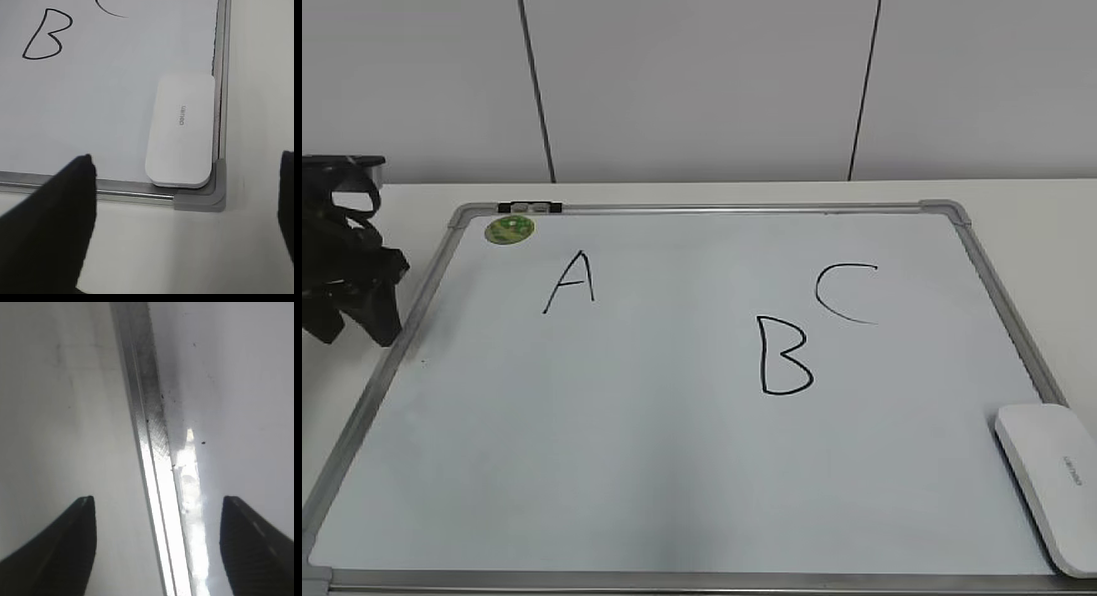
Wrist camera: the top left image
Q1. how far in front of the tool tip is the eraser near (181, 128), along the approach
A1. 0.22 metres in the pointing direction.

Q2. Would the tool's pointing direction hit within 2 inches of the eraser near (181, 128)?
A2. no

